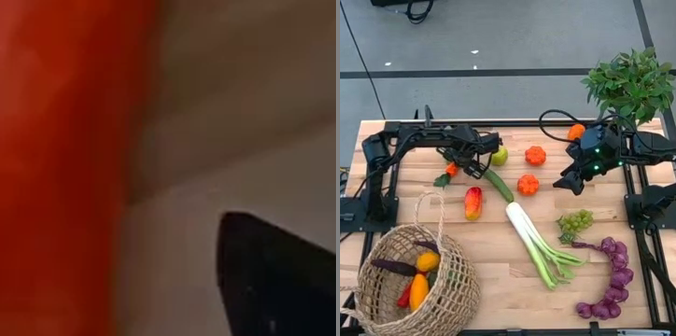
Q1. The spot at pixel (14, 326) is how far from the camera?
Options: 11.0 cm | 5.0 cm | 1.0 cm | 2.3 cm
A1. 11.0 cm

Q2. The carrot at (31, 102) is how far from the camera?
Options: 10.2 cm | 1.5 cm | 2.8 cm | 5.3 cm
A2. 10.2 cm

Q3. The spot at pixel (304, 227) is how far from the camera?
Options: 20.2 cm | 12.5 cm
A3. 12.5 cm

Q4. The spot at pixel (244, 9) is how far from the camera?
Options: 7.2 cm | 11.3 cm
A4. 11.3 cm

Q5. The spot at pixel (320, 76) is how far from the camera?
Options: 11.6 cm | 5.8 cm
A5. 11.6 cm

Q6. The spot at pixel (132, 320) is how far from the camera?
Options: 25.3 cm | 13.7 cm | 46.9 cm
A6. 13.7 cm

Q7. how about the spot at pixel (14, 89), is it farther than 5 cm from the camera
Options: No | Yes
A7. Yes

